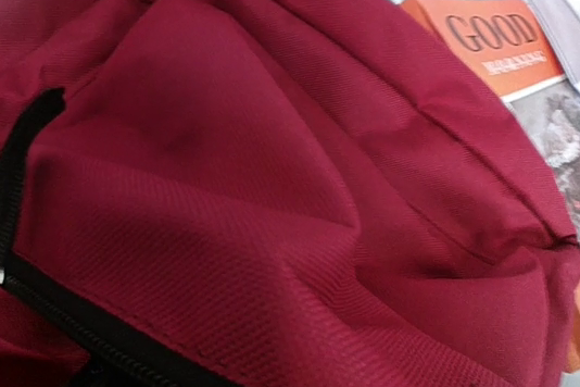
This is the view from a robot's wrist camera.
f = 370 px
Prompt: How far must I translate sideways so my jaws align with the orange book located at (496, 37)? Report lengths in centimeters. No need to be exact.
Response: right: 17 cm

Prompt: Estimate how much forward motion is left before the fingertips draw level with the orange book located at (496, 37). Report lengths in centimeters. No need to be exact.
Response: 19 cm

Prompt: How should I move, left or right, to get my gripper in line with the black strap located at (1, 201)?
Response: left

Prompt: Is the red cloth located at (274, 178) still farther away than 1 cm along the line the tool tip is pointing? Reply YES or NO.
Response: YES

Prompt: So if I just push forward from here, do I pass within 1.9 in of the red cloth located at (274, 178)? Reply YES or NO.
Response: YES

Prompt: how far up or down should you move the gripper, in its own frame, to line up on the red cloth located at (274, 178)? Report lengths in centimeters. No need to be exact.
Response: up: 4 cm

